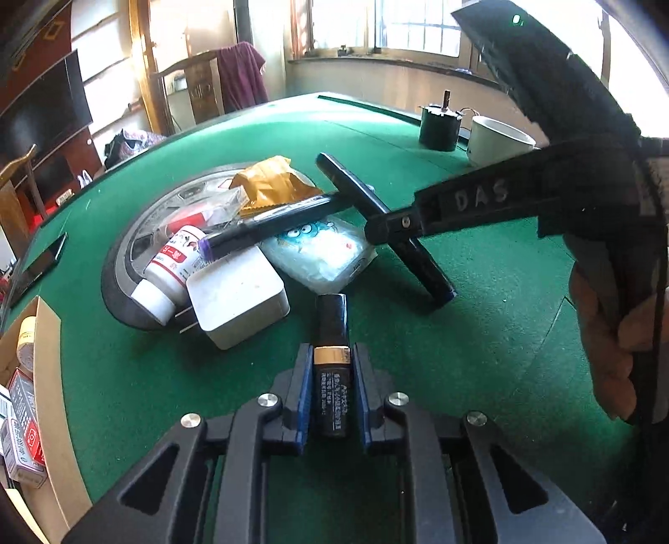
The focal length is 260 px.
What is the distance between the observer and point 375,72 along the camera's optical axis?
102.0 centimetres

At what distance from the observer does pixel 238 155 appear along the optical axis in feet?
0.992

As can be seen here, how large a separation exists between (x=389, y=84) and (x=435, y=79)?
28.0 centimetres

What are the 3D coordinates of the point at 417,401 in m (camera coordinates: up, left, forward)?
(-0.057, -0.041, 0.110)

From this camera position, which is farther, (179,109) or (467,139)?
(179,109)

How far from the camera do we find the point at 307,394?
3.38 inches

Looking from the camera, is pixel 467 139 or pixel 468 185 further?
pixel 467 139

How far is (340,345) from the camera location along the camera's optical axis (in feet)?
0.370

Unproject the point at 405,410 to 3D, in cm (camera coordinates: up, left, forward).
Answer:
(-4.0, -2.3, 7.2)

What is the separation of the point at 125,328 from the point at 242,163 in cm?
23.2

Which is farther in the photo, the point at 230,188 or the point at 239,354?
the point at 230,188

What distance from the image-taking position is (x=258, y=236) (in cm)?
14.6

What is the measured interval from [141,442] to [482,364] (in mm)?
193

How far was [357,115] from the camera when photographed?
1.343 feet

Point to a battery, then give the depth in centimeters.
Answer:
(333, 364), 10.5 centimeters

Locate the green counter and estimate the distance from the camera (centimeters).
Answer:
[460,335], 13.1 centimeters

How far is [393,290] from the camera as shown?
15.3 cm

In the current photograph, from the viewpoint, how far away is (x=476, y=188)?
0.200 feet

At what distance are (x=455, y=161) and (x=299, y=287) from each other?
0.266m
